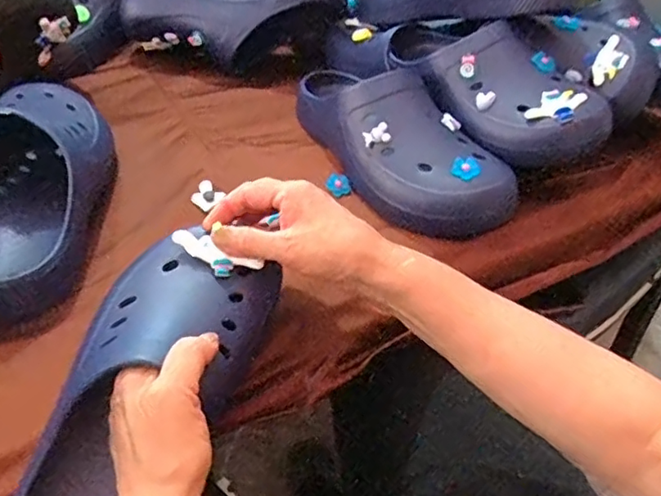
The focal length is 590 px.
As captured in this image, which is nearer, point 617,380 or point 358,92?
point 617,380

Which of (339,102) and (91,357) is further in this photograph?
(339,102)

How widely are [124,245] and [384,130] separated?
0.869 feet

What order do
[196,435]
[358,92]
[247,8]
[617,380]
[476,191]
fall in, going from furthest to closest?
[247,8]
[358,92]
[476,191]
[617,380]
[196,435]

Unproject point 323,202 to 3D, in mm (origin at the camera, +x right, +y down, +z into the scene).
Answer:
(-5, -31, 402)

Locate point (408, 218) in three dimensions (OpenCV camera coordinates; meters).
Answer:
(0.074, -0.027, 0.552)

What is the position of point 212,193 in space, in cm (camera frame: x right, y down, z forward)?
(-11.6, -5.3, 57.4)

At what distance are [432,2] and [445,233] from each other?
29.8 cm

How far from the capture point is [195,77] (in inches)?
30.81

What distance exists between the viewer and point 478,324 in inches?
14.88

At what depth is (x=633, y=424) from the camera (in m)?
0.348

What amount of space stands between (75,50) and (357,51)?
373mm

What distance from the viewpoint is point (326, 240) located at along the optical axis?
384 millimetres

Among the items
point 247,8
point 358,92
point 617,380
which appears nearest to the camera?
point 617,380

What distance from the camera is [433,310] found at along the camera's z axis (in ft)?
1.259

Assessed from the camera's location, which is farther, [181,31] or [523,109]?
[181,31]

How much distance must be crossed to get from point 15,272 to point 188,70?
1.427 ft

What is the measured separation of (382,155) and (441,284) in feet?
0.704

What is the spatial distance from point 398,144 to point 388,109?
0.039 m

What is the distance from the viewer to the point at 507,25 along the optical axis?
59.2 centimetres

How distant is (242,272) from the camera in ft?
1.389

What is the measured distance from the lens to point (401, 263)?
38.7 cm

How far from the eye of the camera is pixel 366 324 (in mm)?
482
